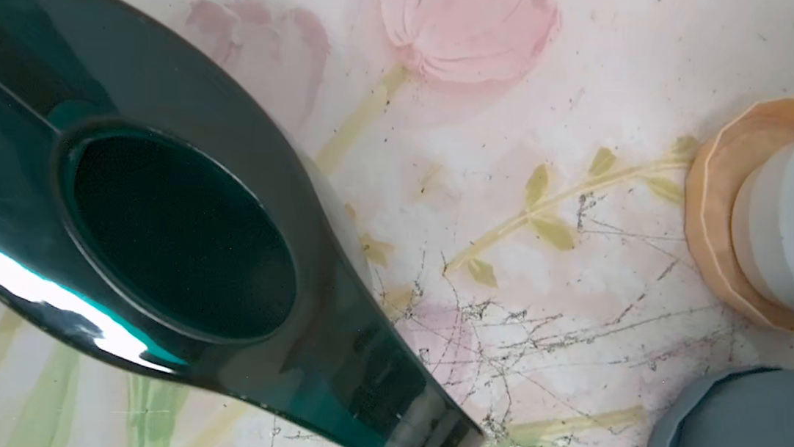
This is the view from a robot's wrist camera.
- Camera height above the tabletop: 27.3 cm.
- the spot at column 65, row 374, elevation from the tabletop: 0.0 cm.
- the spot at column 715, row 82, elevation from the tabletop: 0.0 cm.
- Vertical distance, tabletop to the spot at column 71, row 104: 15.2 cm.
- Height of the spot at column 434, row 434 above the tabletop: 11.9 cm.
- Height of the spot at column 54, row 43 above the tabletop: 15.5 cm.
